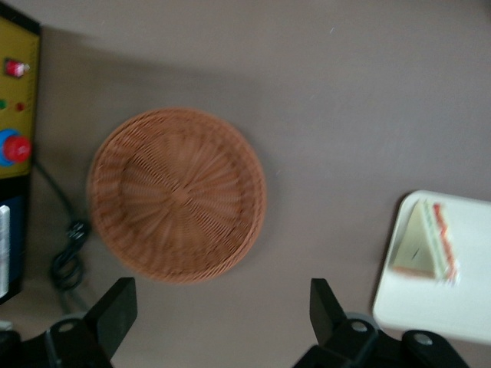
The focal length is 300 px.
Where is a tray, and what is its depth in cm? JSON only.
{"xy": [452, 310], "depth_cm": 57.2}
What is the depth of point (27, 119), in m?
0.491
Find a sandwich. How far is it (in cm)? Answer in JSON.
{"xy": [430, 241], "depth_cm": 48.7}
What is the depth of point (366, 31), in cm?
49.8
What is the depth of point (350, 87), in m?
0.511
